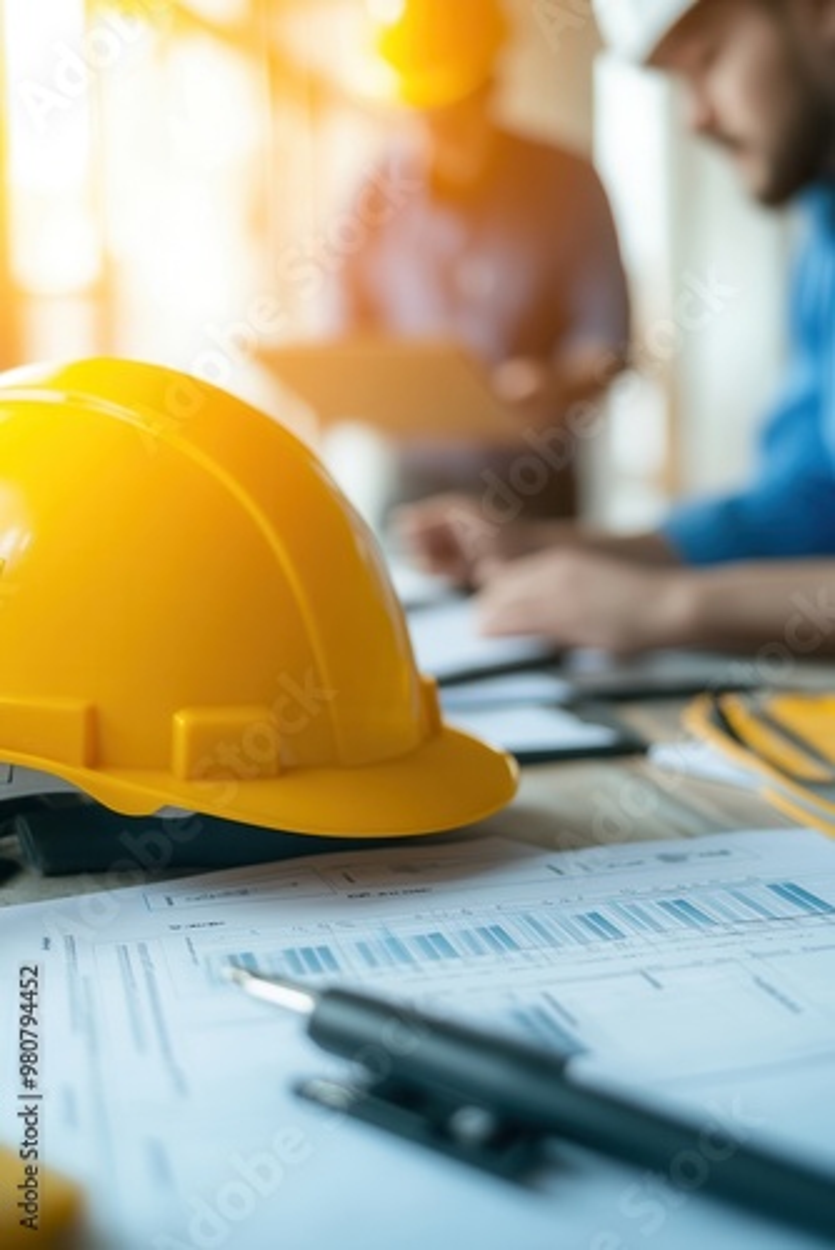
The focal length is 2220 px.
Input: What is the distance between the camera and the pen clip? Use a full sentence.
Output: The picture puts the pen clip at a depth of 34.3 cm.
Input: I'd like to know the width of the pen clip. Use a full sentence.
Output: The physical width of the pen clip comes out to 0.8 cm.
